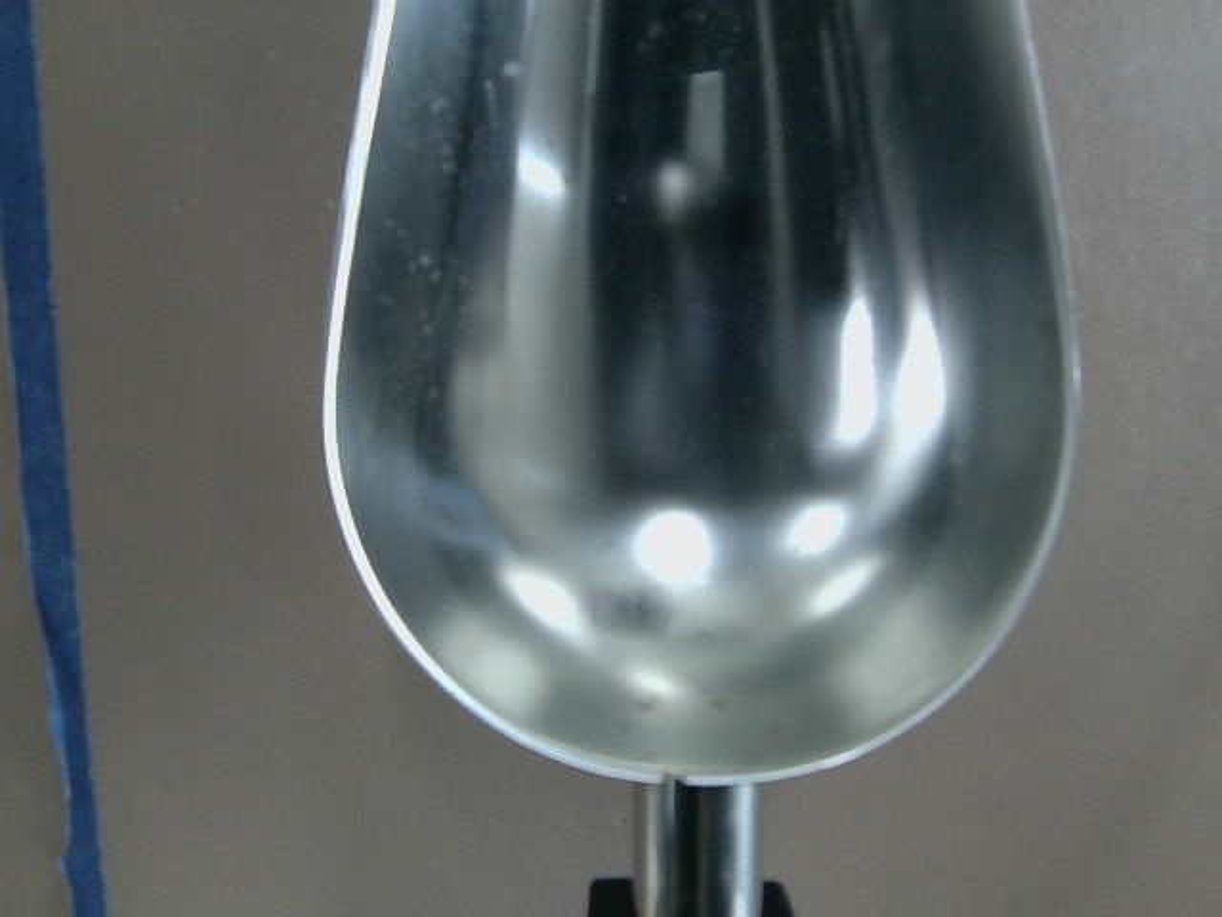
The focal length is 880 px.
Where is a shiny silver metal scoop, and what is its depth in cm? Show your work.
Position in the image: (701, 352)
Edges: (327, 393), (1074, 393)
Span in the image = 1074 - 327 = 747 px
True span ~ 12.1 cm
Distance = focal length * true span / span in the image = 880 * 12.1 / 747 = 14.3 cm
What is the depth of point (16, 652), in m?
0.19
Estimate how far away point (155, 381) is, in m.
0.18
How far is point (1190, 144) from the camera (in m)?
0.17
